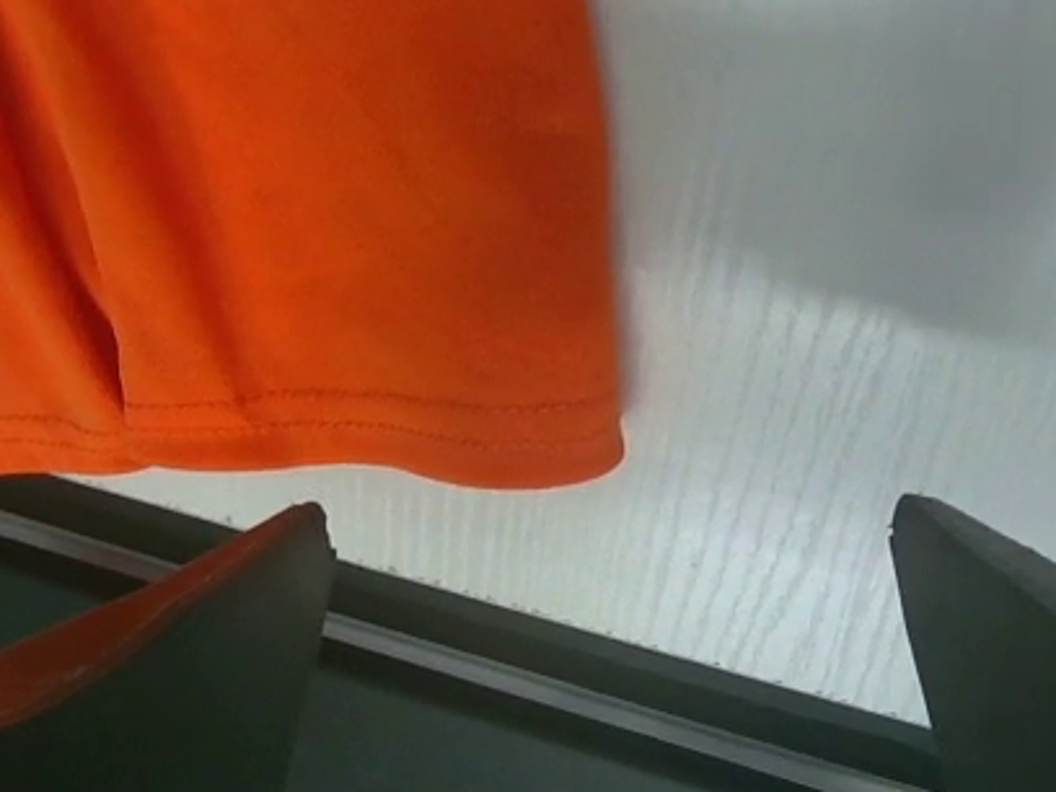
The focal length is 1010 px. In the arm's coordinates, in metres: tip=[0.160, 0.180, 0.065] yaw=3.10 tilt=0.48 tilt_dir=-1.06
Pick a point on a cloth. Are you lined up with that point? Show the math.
Cloth: pixel (198, 117)
Going straight down, the gripper lands at: (689, 362)
Offset right in the picture ≈ -0.095 m
Offset up in the picture ≈ 0.045 m
Picture right, in the arm's axes = (cos(yaw), sin(yaw)) = (cos(3.10), sin(3.10)) = (-0.999, 0.042)
Picture up, in the arm's axes = (-sin(yaw), cos(yaw)) = (-0.042, -0.999)
Move = offset right × picture right + offset up × picture up = -0.095 × (-0.999, 0.042) + 0.045 × (-0.042, -0.999) = (0.093, -0.049) m
Target = tip + move = (0.160, 0.180) + (0.093, -0.049) = (0.253, 0.131) m
Length of the move = √(0.093² + (-0.049)²) = 0.105 m
Lined up (within 0.02 m)? 0.105 ≥ 0.02, so no
